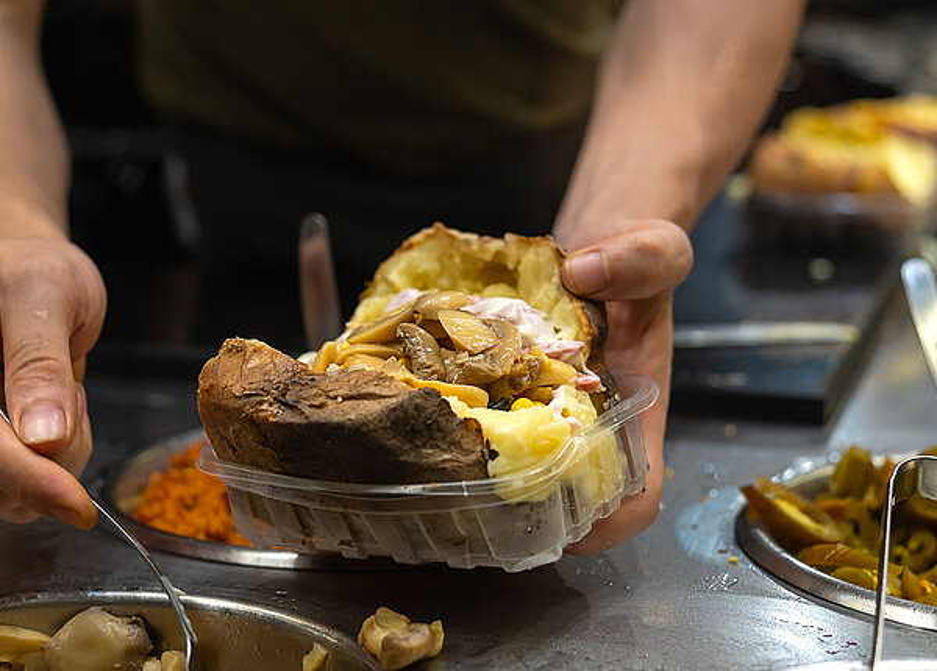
**Question:** how far away is the baked potato at pixel <423, 373> from the camera in this shot
(Unit: centimeters)
**Answer:** 64.3 cm

**Question:** Quick question, how long is the baked potato at pixel <423, 373>? (Unit: centimeters)
**Answer:** 15.5 cm

**Question:** What is the true length of the plastic container rim at pixel <455, 487>, not its size in pixels? (Unit: centimeters)
**Answer:** 16.9 cm

**Question:** how far away is the clear plastic container at pixel <455, 507> from the camera in this shot
(Unit: centimeters)
**Answer:** 59.6 cm

